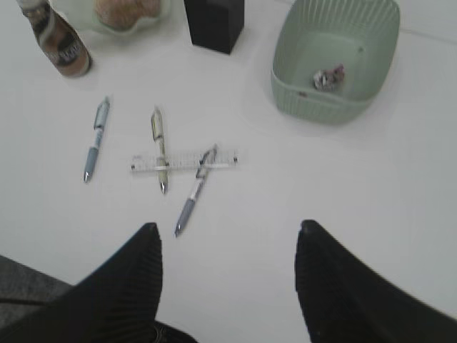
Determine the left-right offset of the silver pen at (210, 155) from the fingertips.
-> left 1.7 cm
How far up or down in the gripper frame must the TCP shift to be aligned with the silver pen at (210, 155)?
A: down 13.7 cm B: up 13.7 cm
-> A
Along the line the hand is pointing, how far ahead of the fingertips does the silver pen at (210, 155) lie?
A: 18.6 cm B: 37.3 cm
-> B
